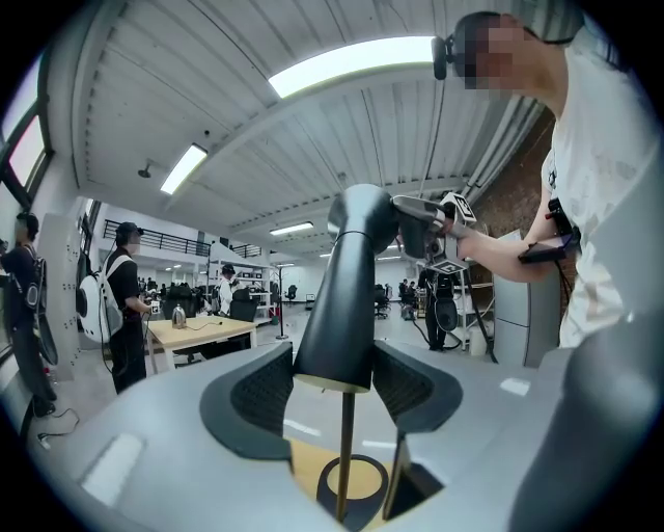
which one is more distant the spot at column 297, row 184 or the spot at column 383, row 318 The spot at column 383, row 318.
which one is more distant the spot at column 216, row 353 or the spot at column 204, row 216 The spot at column 204, row 216.
which one is more distant the spot at column 283, row 240 or the spot at column 191, row 220 The spot at column 283, row 240.
Please give distance of the spot at column 257, row 227 from the spot at column 297, row 184. Around 1.7 m.
i need the depth for the spot at column 257, row 227 Around 3.6 m.
For the log: distance between the spot at column 204, row 216 and the spot at column 216, row 353? Around 3.2 m.
I want to know how far the spot at column 383, row 318 is from the spot at column 283, row 240. Around 4.1 m.
